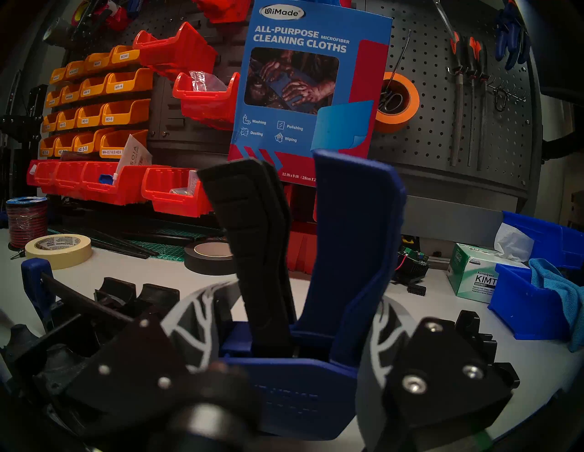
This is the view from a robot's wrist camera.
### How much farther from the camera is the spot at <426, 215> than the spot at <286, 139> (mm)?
roughly 160 millimeters

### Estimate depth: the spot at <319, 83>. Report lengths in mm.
roughly 258 millimeters

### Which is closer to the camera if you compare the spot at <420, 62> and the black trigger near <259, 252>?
the black trigger near <259, 252>

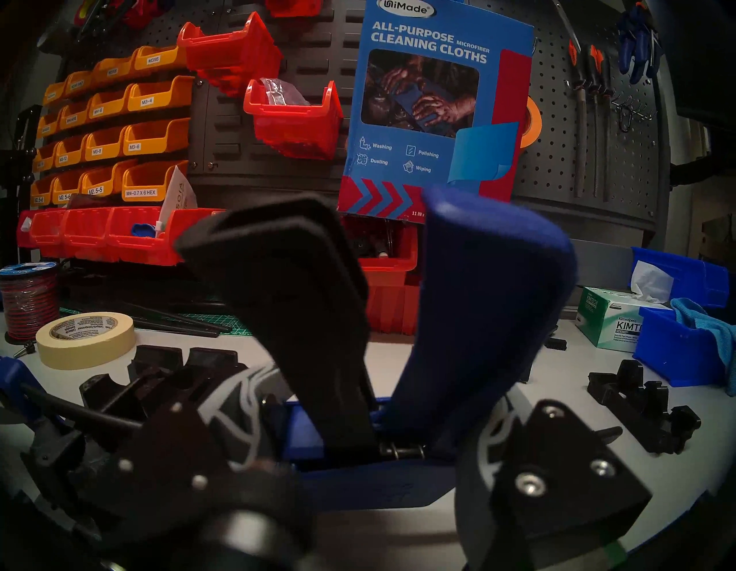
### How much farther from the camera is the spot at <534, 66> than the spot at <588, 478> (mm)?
roughly 376 millimeters

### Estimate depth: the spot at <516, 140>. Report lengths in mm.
roughly 267 millimeters

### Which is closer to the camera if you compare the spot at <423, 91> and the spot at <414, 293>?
the spot at <423, 91>

